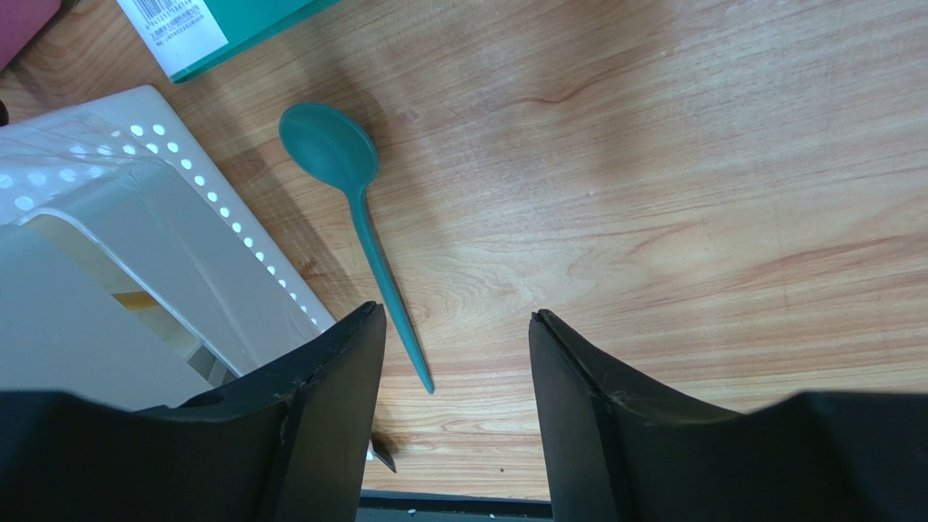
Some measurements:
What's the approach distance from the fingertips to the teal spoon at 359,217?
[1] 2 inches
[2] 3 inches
2
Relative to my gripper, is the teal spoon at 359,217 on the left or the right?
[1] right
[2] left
2
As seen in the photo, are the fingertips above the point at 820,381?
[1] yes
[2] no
1
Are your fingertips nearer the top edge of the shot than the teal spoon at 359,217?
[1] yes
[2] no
2
